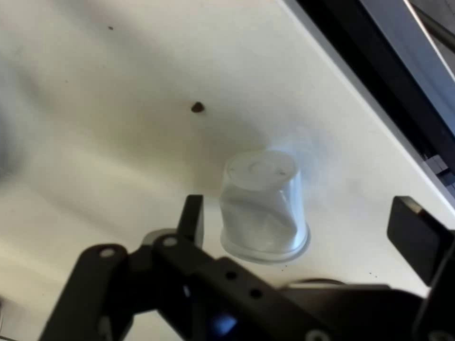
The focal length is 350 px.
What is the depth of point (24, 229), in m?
0.232
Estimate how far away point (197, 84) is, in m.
0.162
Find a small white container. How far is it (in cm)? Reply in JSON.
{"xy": [264, 232], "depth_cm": 17.2}
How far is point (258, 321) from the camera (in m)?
0.074
